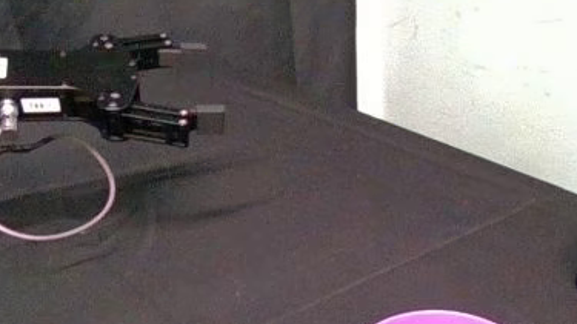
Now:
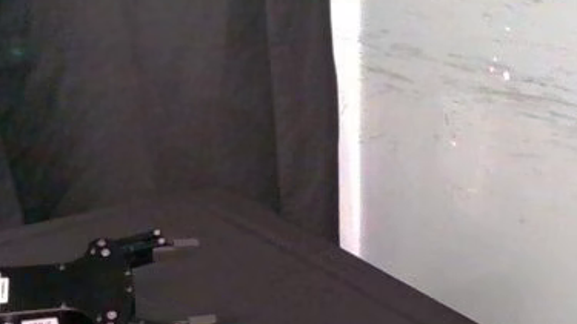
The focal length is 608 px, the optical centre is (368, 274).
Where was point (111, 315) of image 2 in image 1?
[114, 96]
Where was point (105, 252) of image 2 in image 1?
[108, 45]
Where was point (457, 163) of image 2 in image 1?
[480, 40]
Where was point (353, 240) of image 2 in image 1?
hidden
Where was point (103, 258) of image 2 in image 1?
[107, 50]
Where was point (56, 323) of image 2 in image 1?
[57, 105]
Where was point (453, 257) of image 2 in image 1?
[474, 144]
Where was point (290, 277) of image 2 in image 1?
[305, 131]
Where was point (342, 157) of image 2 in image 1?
[360, 47]
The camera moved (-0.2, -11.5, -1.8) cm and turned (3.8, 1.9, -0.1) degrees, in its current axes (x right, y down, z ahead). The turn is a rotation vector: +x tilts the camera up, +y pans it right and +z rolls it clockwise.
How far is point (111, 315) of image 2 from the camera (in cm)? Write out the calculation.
Same point in image 1: (114, 96)
Lens distortion: small
With the camera's turn undone = (114, 96) rotated by (-3.8, -1.9, 0.1) degrees = (95, 136)
Disparity in y = 136 - 315 = -179 px
Pixels from centre = 136 - 274 = -138 px
Depth = (focal length × move down - pixels from centre × move ahead) / disparity = (608 × (-11.5) - (-138) × (-1.8)) / (-179) = (-6992 - 248.4) / (-179) = -7240.4 / (-179) = 40.4 cm
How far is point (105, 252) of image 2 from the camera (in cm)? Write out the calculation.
Same point in image 1: (108, 45)
Lens distortion: small
With the camera's turn undone = (108, 45) rotated by (-3.8, -1.9, 0.1) degrees = (90, 87)
Disparity in y = 87 - 252 = -165 px
Pixels from centre = 87 - 274 = -187 px
Depth = (focal length × move down - pixels from centre × move ahead) / disparity = (608 × (-11.5) - (-187) × (-1.8)) / (-165) = (-6992 - 336.6) / (-165) = -7328.6 / (-165) = 44.4 cm
